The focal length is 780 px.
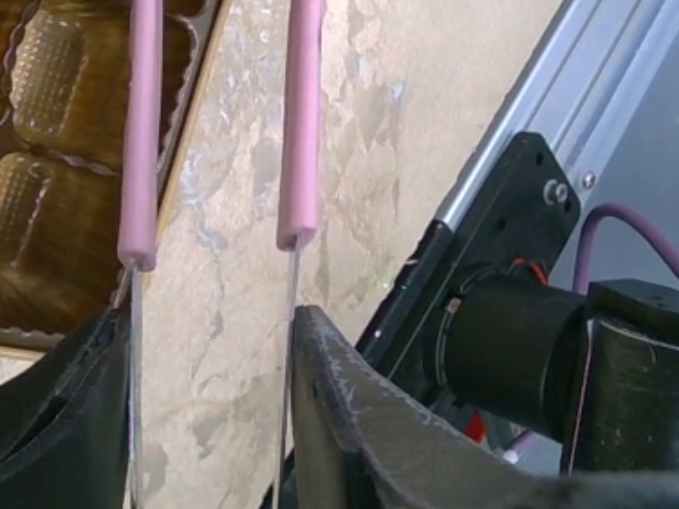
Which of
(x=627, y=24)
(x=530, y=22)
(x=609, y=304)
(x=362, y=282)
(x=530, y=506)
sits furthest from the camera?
(x=627, y=24)

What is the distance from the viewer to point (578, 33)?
42.1cm

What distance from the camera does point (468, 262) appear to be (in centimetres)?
37.2

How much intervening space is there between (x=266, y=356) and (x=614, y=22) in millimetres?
279

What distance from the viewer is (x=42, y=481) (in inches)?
2.99

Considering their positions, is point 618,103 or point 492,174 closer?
point 492,174

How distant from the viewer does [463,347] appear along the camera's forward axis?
351 mm

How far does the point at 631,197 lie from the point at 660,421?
9.36 inches

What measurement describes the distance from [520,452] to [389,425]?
0.375 metres

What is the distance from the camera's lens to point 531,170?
39.5 cm

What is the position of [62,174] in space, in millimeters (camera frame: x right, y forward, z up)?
(-77, 208, 22)

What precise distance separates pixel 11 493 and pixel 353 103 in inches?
10.45

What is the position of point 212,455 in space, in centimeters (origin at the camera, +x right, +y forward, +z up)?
(-5.0, 30.3, -7.7)

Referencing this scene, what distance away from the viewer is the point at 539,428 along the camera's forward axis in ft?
1.093

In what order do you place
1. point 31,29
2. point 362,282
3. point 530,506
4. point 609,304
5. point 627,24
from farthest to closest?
point 627,24 > point 362,282 > point 609,304 > point 31,29 > point 530,506

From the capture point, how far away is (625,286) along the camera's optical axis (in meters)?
0.321

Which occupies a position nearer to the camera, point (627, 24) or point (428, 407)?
point (428, 407)

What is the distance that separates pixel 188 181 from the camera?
0.877ft

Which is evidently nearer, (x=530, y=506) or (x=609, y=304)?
(x=530, y=506)

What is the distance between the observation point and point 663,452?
27.4cm

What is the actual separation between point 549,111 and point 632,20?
0.092 meters

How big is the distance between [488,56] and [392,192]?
0.086 metres

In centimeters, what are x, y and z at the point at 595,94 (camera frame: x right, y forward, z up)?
(13.8, 43.5, 8.8)
